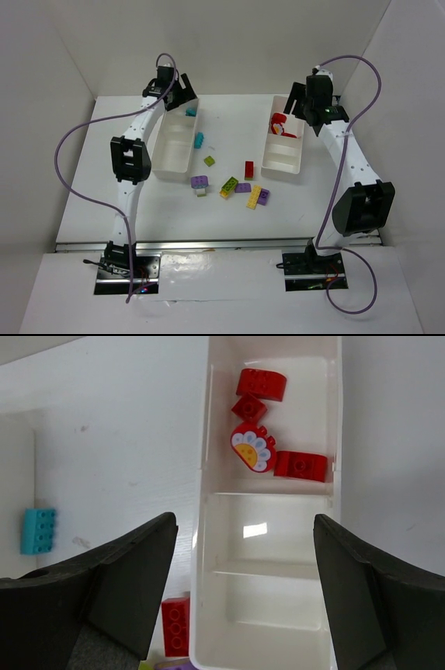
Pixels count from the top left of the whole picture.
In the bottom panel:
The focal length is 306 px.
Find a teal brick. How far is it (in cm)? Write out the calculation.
Location: (36, 530)
Edge pixels: (35, 554), (40, 509)
Span in the image = √((40 - 35)² + (554 - 509)²) = 45 px
Actual span ≈ 6.3 cm
Depth = focal length × actual span / span in the image = 306 × 6.3 / 45 = 42.8 cm
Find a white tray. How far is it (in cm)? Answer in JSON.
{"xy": [204, 414], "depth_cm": 32.2}
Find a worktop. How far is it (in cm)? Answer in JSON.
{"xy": [116, 438], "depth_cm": 44.1}
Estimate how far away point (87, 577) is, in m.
0.074
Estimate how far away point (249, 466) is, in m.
0.364
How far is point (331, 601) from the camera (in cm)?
11.5
